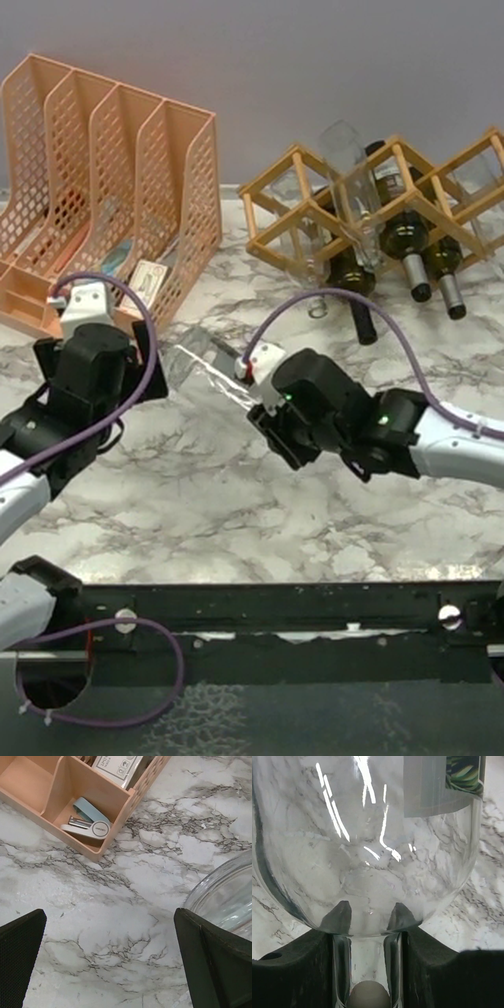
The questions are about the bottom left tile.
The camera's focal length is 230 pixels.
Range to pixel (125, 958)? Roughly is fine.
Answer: Roughly 30 cm.
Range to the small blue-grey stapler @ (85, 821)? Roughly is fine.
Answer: Roughly 29 cm.
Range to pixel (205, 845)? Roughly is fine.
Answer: Roughly 34 cm.
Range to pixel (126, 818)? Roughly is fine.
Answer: Roughly 31 cm.
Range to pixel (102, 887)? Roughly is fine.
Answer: Roughly 31 cm.
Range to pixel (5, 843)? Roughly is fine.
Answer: Roughly 30 cm.
